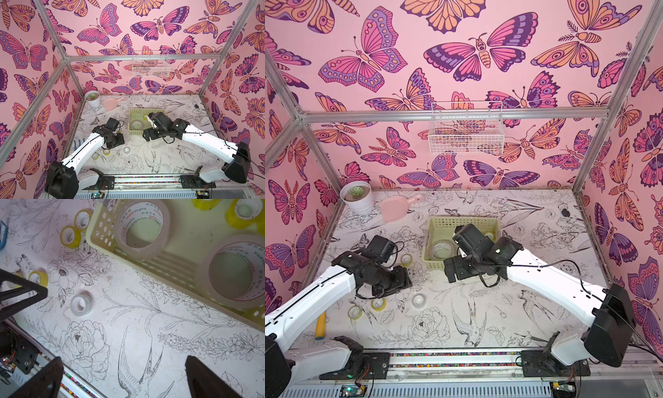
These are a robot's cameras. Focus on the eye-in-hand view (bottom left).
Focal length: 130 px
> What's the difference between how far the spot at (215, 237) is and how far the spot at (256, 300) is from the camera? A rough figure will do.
Around 5 centimetres.
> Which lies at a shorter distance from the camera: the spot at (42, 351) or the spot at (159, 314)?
The spot at (159, 314).
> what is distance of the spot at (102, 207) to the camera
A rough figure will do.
Around 19 centimetres.
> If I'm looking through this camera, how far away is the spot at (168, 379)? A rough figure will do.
Around 26 centimetres.
